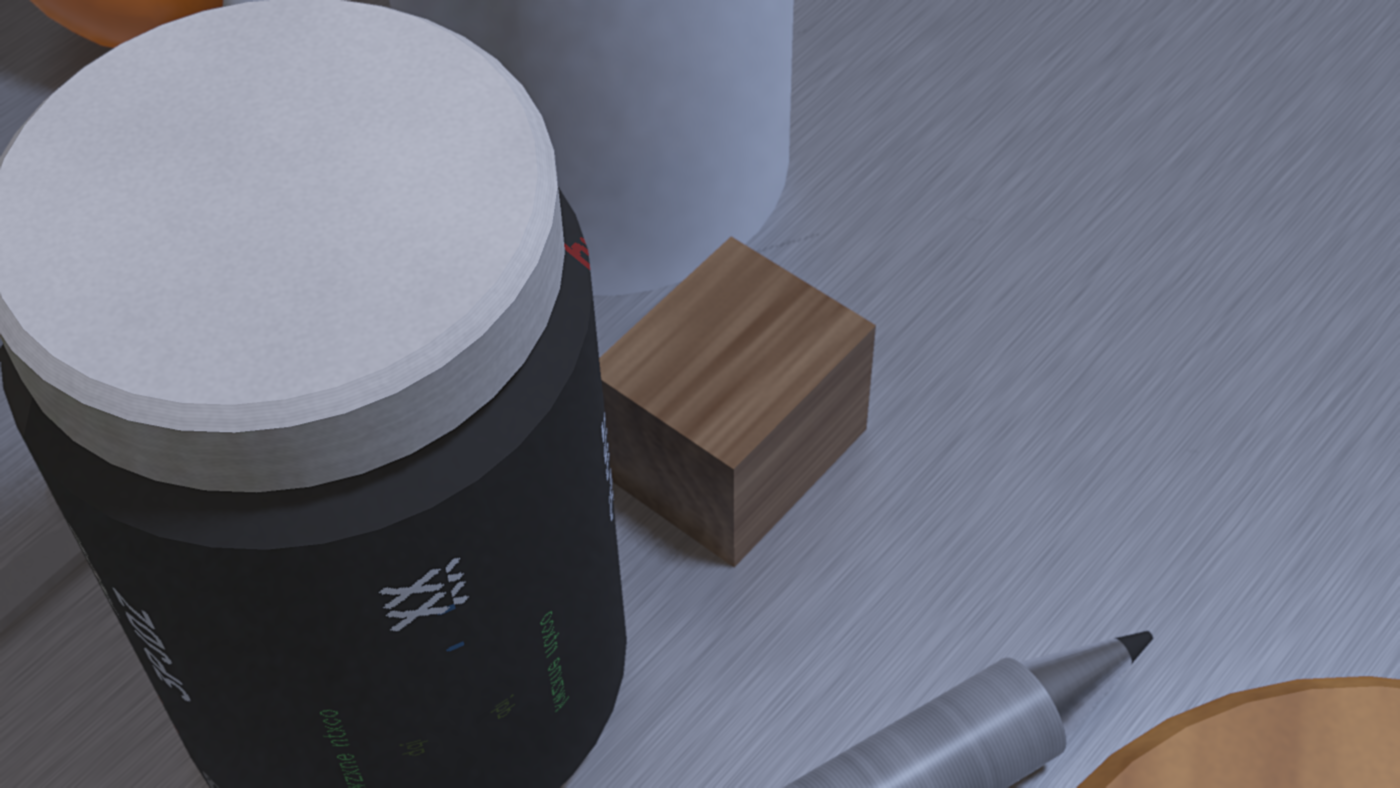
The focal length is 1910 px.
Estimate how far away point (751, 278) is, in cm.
31.0
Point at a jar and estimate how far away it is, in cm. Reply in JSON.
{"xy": [322, 396], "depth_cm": 19.5}
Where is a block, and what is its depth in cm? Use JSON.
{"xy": [735, 398], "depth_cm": 29.5}
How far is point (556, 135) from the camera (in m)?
0.312
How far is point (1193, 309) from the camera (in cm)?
34.1
